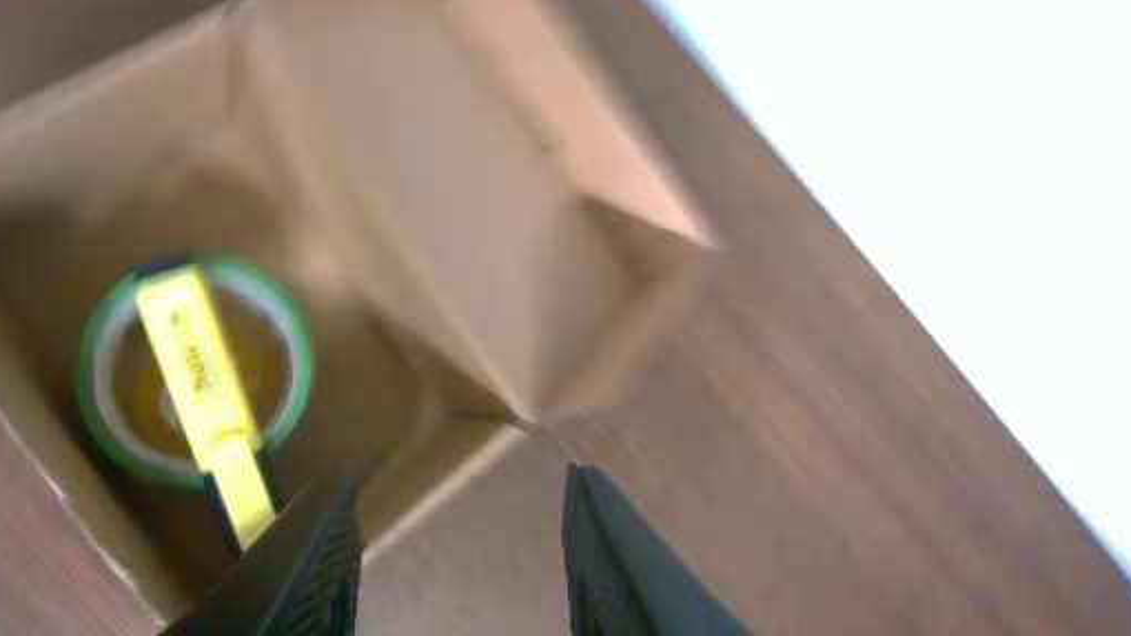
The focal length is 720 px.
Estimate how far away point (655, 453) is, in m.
0.398
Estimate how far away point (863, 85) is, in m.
0.401
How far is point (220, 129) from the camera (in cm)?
35.9
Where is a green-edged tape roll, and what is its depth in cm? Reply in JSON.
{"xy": [236, 278], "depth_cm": 32.3}
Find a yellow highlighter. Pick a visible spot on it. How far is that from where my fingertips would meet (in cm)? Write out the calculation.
Where the fingertips would meet: pixel (462, 499), depth ≈ 9.5 cm
Yellow highlighter: pixel (196, 360), depth ≈ 27.2 cm
Forward = object depth − fingertip depth = 27.2 − 9.5 = 17.7 cm
Right of the fingertips ≈ -10.1 cm
Down from the fingertips ≈ 1.3 cm
Straight-line distance = √(forward² + right² + down²) = √(17.7² + (-10.1)² + 1.3²) = 20.4 cm
